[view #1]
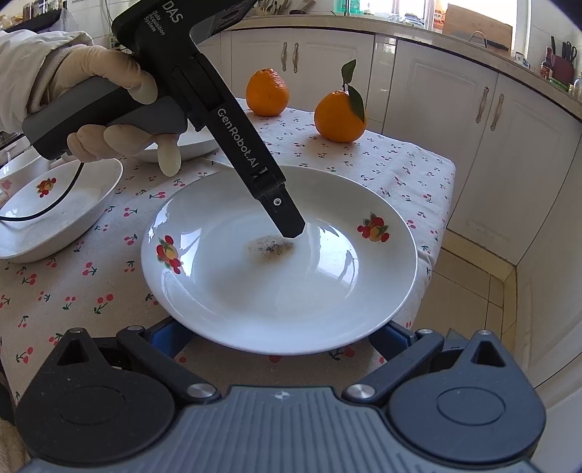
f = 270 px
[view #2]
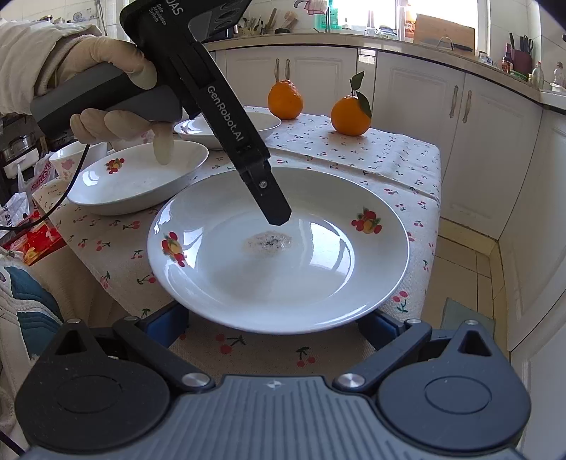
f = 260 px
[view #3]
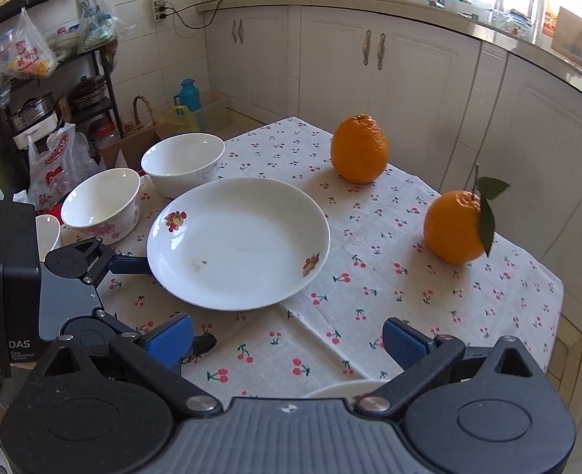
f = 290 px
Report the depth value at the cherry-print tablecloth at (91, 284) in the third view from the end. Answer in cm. 16.8 cm
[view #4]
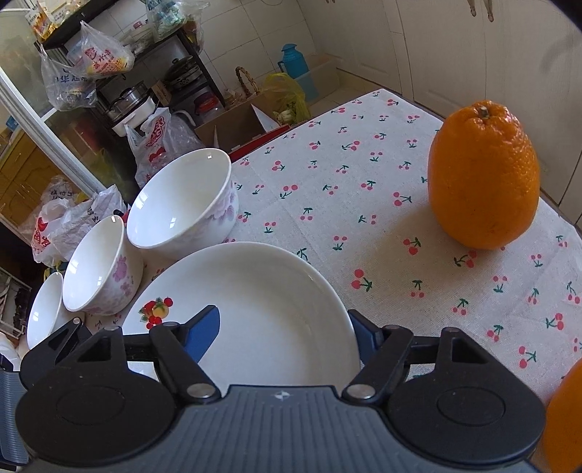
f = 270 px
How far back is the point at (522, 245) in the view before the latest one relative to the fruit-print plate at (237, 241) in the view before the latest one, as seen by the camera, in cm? 46.0 cm
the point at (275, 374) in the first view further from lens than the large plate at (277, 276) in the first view nope
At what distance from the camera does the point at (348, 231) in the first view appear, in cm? 19.2 cm
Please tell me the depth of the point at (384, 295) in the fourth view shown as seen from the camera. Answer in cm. 16.4 cm
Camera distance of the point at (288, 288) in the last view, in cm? 15.1 cm
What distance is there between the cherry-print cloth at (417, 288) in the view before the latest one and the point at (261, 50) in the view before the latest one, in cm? 142.7 cm
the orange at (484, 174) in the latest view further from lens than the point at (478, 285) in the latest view nope
